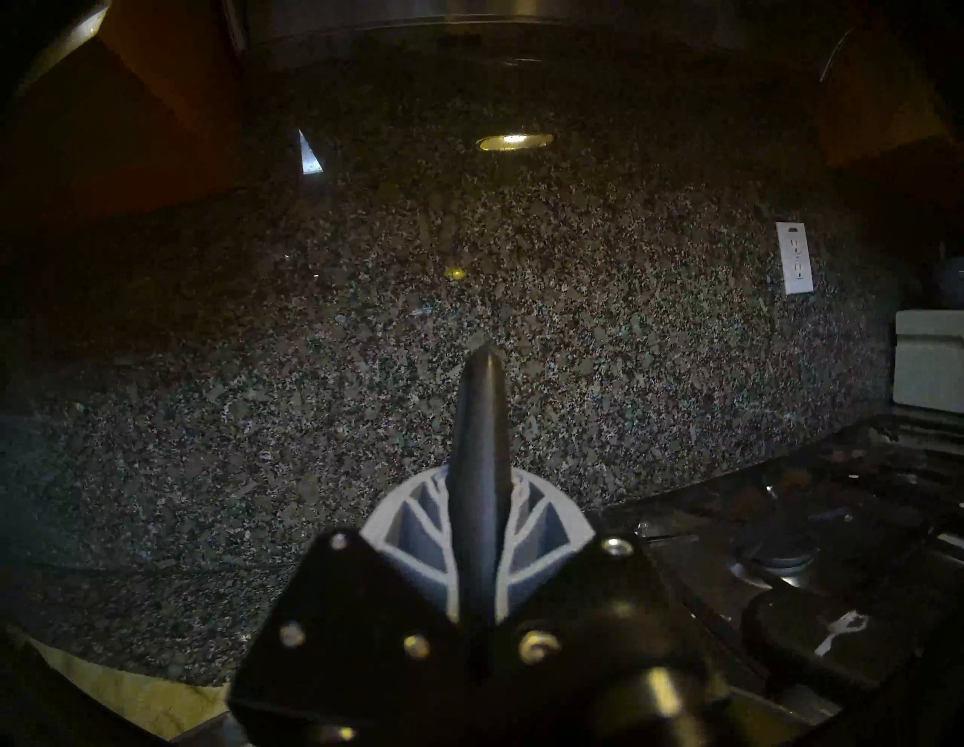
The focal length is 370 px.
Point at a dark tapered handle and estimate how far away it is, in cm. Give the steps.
Location: (480, 470)
Edge pixels: (448, 493), (511, 490)
Size in the image = sqrt((511 - 448)^2 + (493 - 490)^2) = 63 px
Real size: about 1.8 cm
Distance from the camera = focal length * real size / size in the image = 370 * 1.8 / 63 = 10.6 cm
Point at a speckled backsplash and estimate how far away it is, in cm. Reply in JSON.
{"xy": [276, 336], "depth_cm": 40.5}
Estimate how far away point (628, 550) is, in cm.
7.5
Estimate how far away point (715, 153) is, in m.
0.466
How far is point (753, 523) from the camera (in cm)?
33.2
